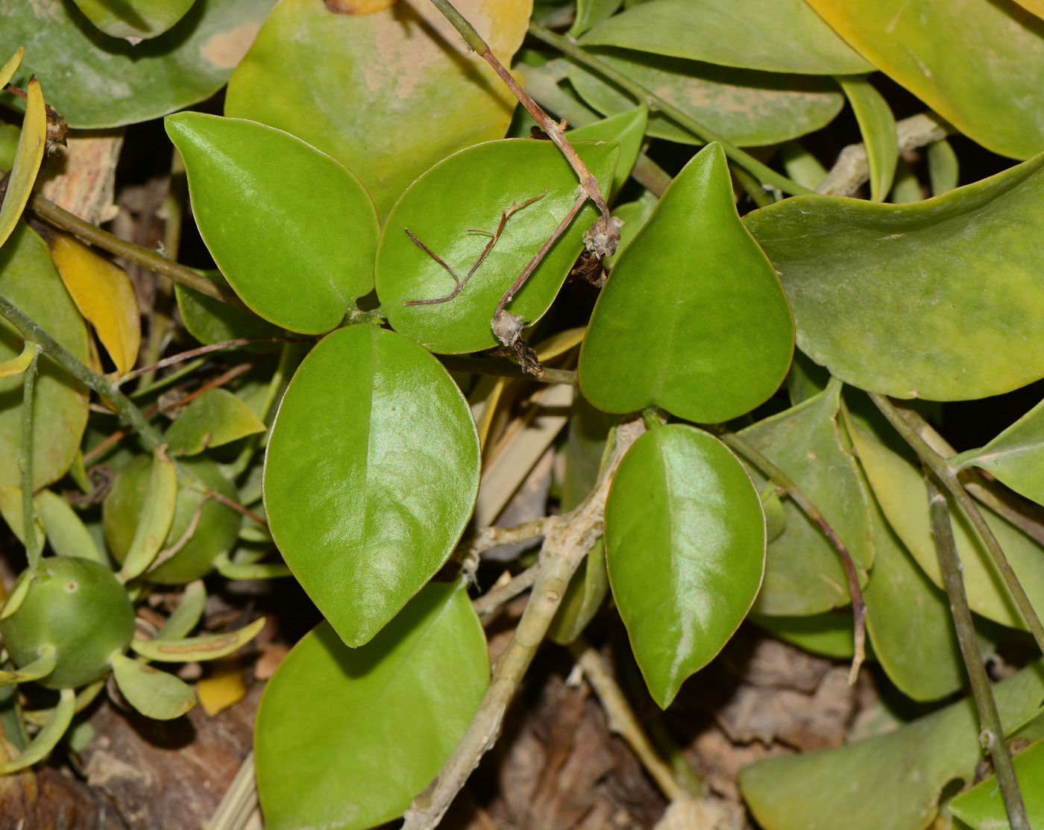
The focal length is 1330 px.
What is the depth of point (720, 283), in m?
0.217
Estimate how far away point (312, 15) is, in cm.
23.7
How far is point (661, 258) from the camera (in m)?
0.215
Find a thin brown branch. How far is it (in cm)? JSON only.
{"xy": [824, 527], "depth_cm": 24.8}
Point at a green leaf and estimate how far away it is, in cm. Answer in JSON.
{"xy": [370, 474], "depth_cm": 21.6}
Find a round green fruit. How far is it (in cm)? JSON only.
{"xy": [188, 501], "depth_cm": 25.9}
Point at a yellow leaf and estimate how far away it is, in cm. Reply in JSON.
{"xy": [101, 297], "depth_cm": 25.2}
